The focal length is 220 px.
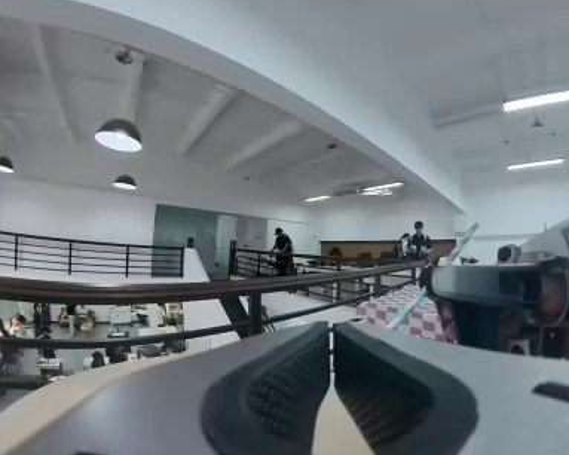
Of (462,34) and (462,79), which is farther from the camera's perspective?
(462,79)

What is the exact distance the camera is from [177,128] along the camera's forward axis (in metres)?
5.077

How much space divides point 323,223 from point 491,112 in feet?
19.414

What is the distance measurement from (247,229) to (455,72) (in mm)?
7071

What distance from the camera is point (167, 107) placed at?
4204 millimetres

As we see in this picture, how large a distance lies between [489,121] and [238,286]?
4987mm

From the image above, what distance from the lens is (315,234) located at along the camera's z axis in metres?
7.716

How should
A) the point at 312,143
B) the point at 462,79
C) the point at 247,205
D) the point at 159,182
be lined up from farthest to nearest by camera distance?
the point at 247,205, the point at 159,182, the point at 312,143, the point at 462,79

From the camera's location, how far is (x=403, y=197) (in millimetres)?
6081

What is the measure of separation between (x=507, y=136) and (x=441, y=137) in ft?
5.232

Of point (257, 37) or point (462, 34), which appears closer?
point (257, 37)

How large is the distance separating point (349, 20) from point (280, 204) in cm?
634.7

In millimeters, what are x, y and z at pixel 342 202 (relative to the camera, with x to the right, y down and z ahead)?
(1942, -834, 7341)

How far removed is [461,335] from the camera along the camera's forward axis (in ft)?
0.512

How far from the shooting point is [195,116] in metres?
4.556

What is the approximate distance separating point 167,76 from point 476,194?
25.177ft

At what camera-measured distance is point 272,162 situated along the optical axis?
666.2 cm

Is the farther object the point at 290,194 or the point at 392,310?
the point at 290,194

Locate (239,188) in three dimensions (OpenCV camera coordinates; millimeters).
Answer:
(-1515, -1311, 7563)

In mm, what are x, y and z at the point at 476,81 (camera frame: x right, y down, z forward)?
(2756, -2229, 2167)

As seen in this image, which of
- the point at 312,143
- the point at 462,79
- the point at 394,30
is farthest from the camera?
the point at 312,143

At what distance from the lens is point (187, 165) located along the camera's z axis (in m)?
6.601

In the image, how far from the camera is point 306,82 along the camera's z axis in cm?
137.7
